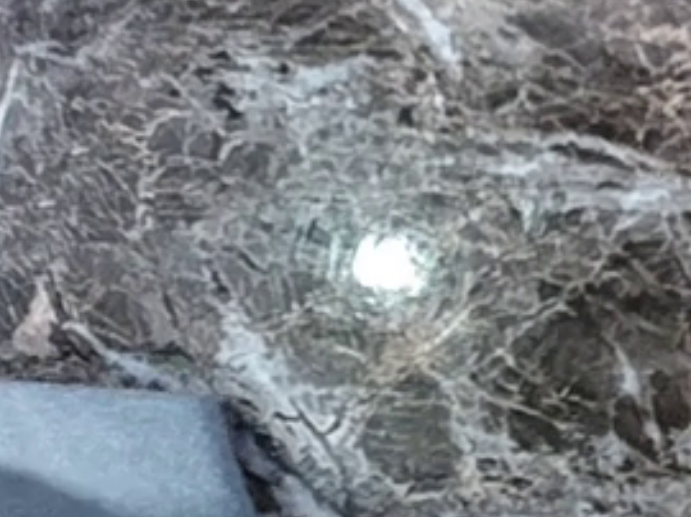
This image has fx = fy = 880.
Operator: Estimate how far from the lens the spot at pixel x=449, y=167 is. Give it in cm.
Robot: ~13.1 cm
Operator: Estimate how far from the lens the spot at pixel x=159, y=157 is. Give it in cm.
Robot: ~16.0 cm
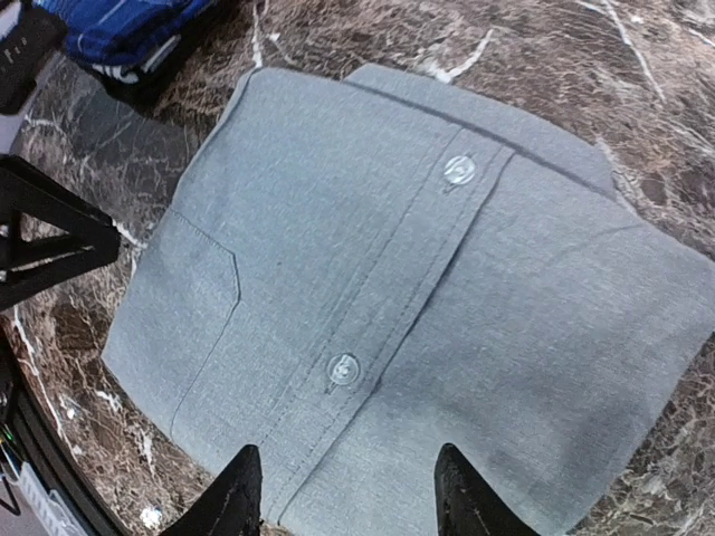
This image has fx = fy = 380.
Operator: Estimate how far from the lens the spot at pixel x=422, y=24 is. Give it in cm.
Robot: ~19.3 cm
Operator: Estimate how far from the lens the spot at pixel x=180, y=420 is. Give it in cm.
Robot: ~15.9 cm
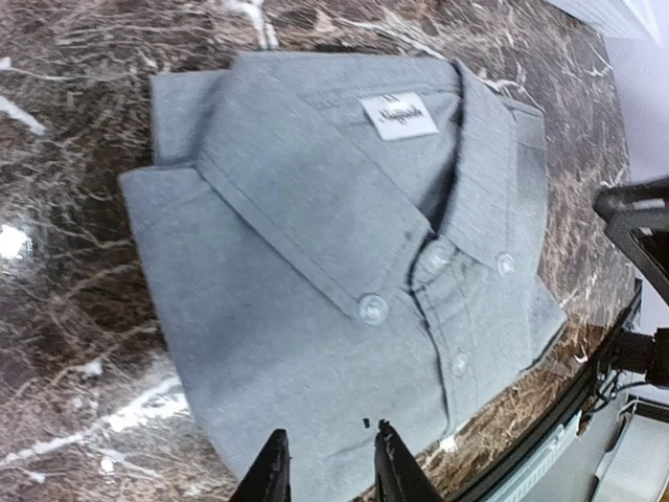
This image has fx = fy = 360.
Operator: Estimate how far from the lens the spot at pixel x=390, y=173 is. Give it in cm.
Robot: ~14.7 cm
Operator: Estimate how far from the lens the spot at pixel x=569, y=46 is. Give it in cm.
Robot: ~32.4 cm
